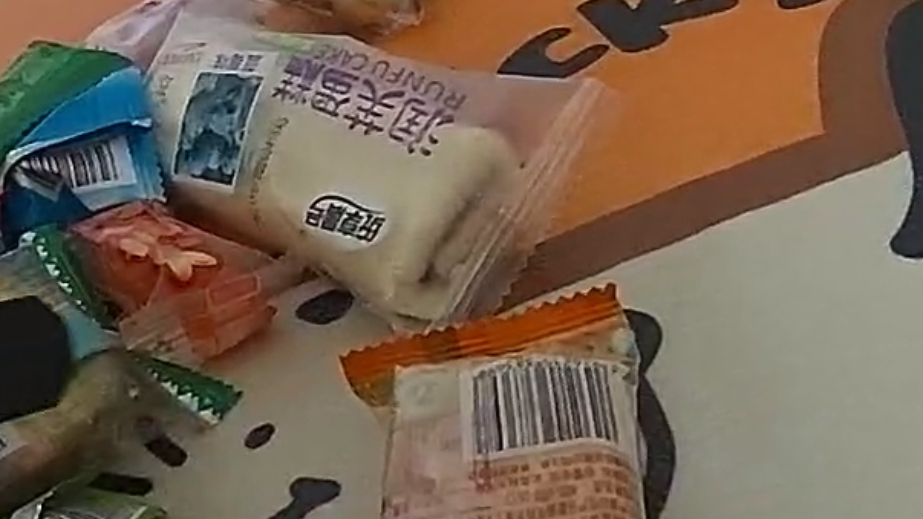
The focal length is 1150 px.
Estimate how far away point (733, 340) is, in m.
0.204
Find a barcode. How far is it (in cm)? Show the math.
Pixel: (545, 408)
Endpoints: (468, 409), (618, 402)
Apparent span = √((618 - 468)² + (409 - 402)²) = 150 px
Actual span ≈ 1.8 cm
Distance = focal length · actual span / apparent span = 1150 · 1.8 / 150 = 13.8 cm
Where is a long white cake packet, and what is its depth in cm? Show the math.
Pixel: (352, 172)
Endpoints: (344, 286), (383, 54)
Apparent span = √((383 - 344)² + (286 - 54)²) = 235 px
Actual span ≈ 4.6 cm
Distance = focal length · actual span / apparent span = 1150 · 4.6 / 235 = 22.5 cm
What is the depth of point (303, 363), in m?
0.229
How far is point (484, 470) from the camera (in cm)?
13.5
